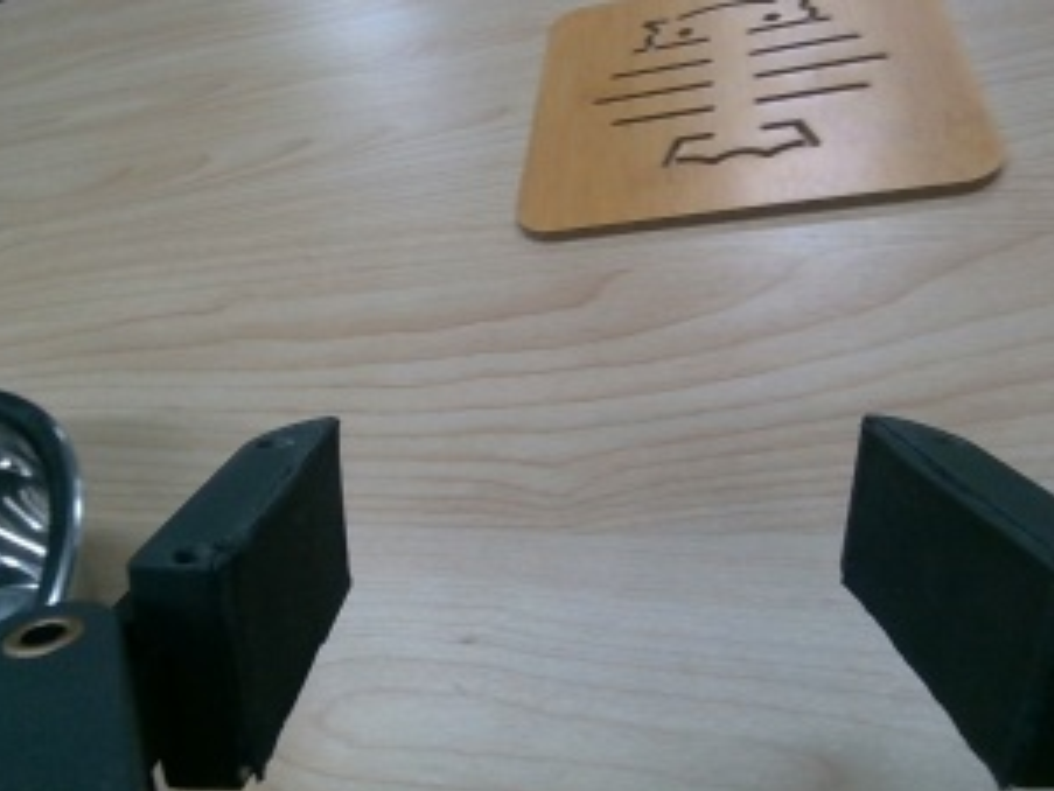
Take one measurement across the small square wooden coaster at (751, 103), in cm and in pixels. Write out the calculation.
Physical span ≈ 14.0 cm
Edges: (533, 124), (971, 73)
Span in pixels = sqrt((971 - 533)^2 + (124 - 73)^2) = 441 px
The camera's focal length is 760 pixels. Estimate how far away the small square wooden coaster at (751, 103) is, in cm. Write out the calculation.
Distance from the camera = focal length * physical span / span in pixels = 760 * 14.0 / 441 = 24.1 cm
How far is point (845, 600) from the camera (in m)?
0.150
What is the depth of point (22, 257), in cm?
31.7
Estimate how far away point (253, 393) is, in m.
0.230
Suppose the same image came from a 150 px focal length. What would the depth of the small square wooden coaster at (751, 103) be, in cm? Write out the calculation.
Distance from the camera = focal length * physical span / span in pixels = 150 * 14.0 / 441 = 4.8 cm
